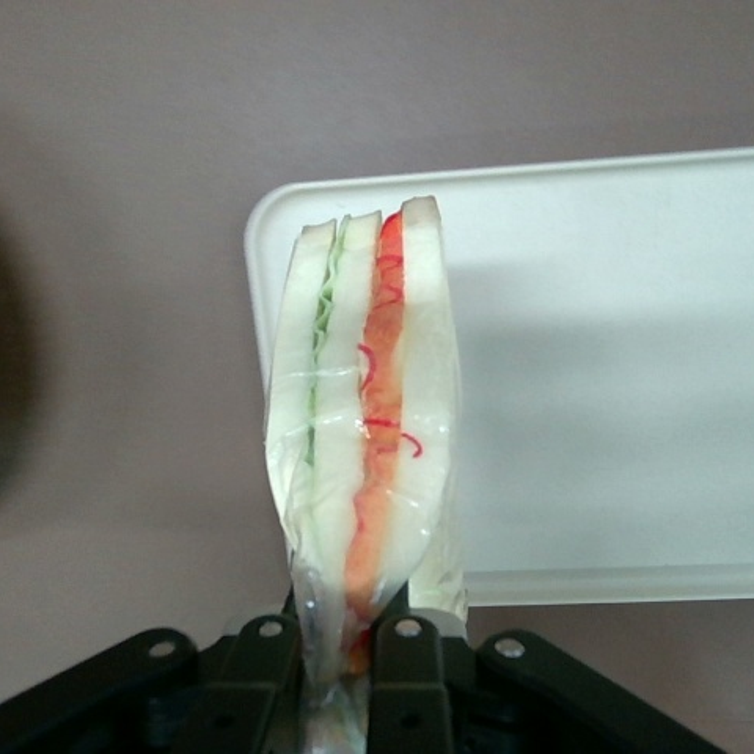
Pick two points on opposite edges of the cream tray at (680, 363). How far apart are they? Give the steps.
Physical size: about 26.9 cm
Opposite edges: (570, 163), (605, 601)
Apparent size = sqrt((605 - 570)^2 + (601 - 163)^2) = 439 px
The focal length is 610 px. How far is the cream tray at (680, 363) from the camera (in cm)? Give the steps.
Depth = focal length * physical size / apparent size = 610 * 26.9 / 439 = 37.4 cm
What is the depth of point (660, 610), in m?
0.394
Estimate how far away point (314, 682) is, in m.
0.122
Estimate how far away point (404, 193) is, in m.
0.336
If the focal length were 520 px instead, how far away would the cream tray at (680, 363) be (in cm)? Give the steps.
Depth = focal length * physical size / apparent size = 520 * 26.9 / 439 = 31.9 cm
